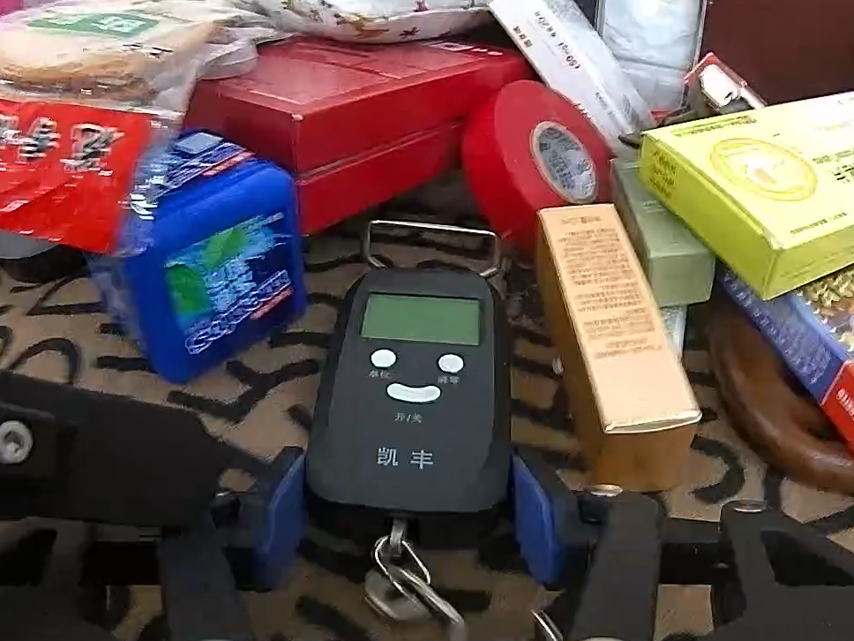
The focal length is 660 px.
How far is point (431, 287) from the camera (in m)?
0.165
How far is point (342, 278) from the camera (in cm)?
23.3
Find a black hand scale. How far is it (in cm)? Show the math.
Location: (408, 393)
Endpoints: (318, 389), (508, 395)
Span in the image = √((508 − 318)² + (395 − 389)²) = 190 px
True span ≈ 4.1 cm
Distance = focal length × true span ÷ span in the image = 660 × 4.1 ÷ 190 = 14.2 cm
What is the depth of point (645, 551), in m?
0.077
